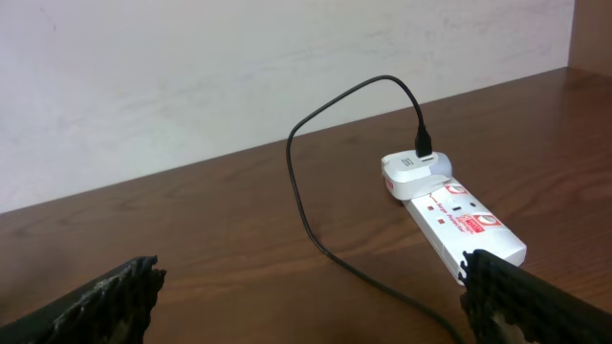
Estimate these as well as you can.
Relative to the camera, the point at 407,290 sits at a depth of 0.27 m.
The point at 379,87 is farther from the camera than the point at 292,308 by 0.31 m.
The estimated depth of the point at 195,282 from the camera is 0.35 m.
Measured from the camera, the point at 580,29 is 0.58 m away.
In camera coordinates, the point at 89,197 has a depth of 0.62 m.
